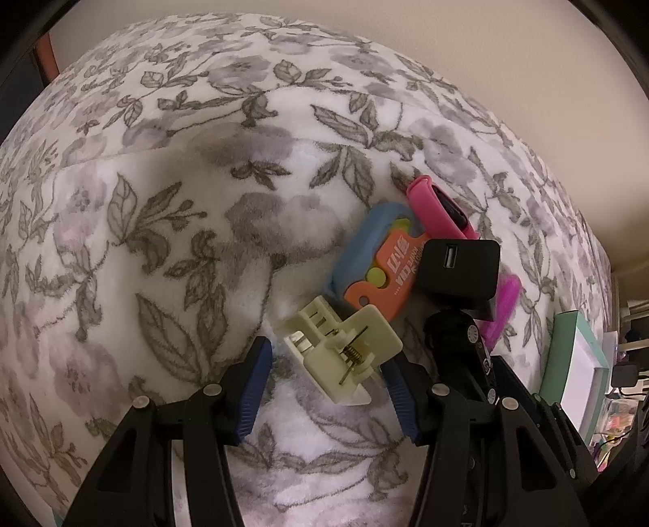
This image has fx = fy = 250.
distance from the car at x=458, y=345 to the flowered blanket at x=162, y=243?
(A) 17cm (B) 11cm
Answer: A
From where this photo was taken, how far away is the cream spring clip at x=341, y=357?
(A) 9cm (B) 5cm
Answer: A
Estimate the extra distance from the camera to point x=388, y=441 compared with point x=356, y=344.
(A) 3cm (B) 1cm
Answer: A
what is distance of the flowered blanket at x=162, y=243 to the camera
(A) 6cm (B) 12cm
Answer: B
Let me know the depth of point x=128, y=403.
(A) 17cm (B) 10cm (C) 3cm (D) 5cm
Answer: B
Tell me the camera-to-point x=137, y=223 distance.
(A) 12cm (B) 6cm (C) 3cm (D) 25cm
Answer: A
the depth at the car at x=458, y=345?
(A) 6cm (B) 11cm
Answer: B
